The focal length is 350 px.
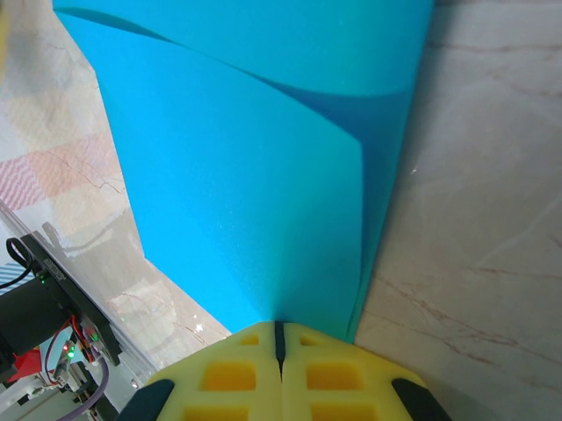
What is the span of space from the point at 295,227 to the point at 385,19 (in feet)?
0.13

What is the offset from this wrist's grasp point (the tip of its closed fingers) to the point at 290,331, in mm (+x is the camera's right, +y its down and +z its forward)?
(2, -7, -11)

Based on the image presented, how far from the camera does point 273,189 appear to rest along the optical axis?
6.7 cm

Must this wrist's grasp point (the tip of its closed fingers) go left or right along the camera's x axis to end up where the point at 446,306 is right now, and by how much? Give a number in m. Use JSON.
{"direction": "right", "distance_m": 0.026}

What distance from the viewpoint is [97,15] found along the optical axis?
8.1cm

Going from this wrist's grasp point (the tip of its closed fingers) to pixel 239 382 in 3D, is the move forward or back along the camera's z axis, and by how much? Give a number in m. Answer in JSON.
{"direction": "back", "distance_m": 0.021}

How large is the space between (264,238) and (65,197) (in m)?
0.17

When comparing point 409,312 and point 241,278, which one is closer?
point 409,312

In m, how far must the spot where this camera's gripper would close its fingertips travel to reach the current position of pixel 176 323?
0.09

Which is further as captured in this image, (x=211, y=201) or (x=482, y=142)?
(x=211, y=201)

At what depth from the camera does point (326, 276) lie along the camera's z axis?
0.07 metres

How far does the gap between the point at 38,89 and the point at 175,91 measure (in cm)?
10.7

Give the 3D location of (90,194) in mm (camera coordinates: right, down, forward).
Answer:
(-88, -8, 161)

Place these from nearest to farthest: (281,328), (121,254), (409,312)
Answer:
(409,312), (281,328), (121,254)

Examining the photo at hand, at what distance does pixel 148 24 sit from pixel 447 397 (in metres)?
0.09

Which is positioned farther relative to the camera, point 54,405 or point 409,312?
point 54,405

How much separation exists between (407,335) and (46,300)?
0.38 m

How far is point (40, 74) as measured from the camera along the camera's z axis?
0.436 ft

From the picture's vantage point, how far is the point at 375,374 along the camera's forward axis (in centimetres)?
6.4

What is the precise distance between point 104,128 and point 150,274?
0.07 metres

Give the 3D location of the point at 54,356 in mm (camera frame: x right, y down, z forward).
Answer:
(-235, 153, 362)

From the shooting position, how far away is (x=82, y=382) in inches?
46.28

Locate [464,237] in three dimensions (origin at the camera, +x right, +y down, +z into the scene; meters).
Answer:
(0.026, 0.004, 0.048)

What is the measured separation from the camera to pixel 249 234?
81 mm

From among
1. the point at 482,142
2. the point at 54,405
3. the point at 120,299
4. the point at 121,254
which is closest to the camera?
the point at 482,142

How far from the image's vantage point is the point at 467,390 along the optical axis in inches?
2.37

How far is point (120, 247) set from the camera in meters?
0.17
